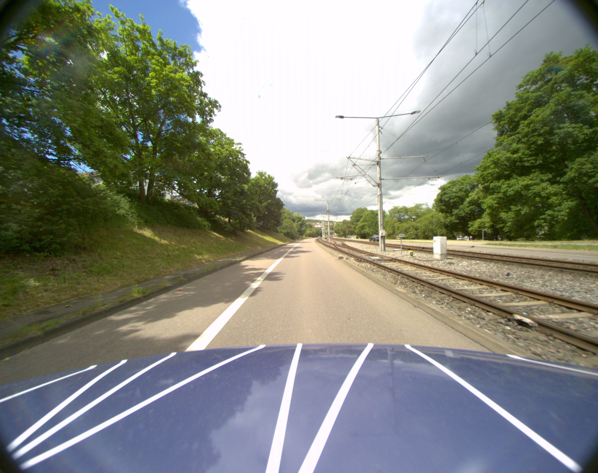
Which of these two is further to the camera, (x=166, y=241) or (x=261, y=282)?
(x=166, y=241)

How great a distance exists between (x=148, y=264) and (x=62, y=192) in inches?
144

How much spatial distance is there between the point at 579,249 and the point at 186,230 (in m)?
27.6

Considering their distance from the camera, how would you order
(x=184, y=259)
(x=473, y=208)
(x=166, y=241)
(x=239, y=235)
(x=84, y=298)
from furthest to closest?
1. (x=473, y=208)
2. (x=239, y=235)
3. (x=166, y=241)
4. (x=184, y=259)
5. (x=84, y=298)

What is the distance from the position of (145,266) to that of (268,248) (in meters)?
18.2

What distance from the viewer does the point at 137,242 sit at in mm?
10822

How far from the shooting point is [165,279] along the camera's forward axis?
8.17 m

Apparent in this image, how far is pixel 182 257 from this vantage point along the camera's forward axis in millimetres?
11552

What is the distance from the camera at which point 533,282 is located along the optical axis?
625cm

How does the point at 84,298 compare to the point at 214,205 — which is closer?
the point at 84,298

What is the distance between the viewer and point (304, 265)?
1203 cm

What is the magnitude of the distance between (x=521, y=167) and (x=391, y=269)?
24.1 metres

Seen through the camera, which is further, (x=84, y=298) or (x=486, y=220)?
(x=486, y=220)

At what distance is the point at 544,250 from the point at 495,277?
1213 cm

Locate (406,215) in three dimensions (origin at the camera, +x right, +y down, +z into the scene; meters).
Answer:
(30.78, -6.69, 60.77)

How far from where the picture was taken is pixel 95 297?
224 inches

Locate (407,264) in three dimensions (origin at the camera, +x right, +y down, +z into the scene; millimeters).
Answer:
(5103, 1227, 9994)

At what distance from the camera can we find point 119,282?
6.96 metres

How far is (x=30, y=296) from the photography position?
4.94 meters

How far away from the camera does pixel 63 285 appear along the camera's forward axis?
5.72 metres

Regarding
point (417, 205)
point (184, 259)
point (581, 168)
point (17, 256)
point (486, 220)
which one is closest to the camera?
point (17, 256)

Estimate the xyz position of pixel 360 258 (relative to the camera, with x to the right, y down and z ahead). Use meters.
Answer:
(3.81, 1.26, 13.28)

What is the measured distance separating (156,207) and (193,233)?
341 cm
